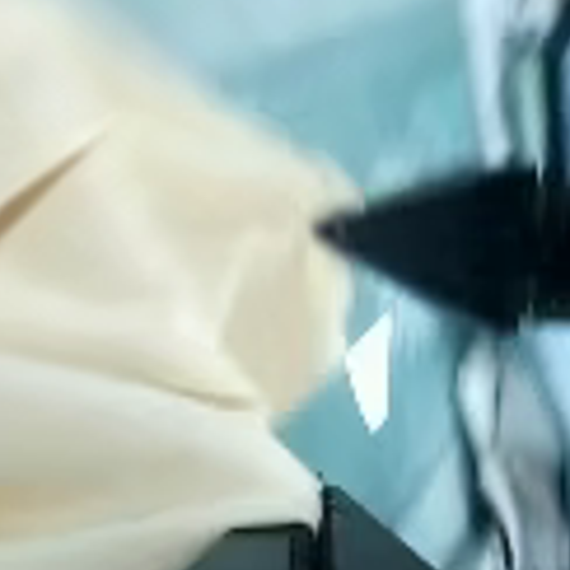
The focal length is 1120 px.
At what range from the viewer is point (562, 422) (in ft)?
2.479

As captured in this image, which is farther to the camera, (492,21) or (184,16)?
(492,21)

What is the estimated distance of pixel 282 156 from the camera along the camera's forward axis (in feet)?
1.906

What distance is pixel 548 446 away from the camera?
0.758 m

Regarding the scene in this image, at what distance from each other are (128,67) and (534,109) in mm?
525

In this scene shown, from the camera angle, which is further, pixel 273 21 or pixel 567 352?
pixel 567 352

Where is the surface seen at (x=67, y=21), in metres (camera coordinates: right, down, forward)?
(-0.083, -0.101, 0.440)

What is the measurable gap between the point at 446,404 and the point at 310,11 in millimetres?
271

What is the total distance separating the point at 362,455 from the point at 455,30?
1.145ft

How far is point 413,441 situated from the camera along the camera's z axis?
0.687 meters

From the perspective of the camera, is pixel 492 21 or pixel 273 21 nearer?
pixel 273 21

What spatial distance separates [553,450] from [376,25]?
0.306 m

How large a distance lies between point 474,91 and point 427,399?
0.849 feet

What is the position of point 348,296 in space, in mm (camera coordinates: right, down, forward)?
(36, 7, 641)

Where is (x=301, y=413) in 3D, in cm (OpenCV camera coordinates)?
(0.8, 6.7, 58.1)

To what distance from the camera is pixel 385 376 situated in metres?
0.668

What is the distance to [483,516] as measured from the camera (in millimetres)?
756

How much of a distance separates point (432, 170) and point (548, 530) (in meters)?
0.262

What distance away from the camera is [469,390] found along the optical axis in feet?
2.483

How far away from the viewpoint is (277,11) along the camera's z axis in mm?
592

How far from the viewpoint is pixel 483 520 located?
75.6 cm
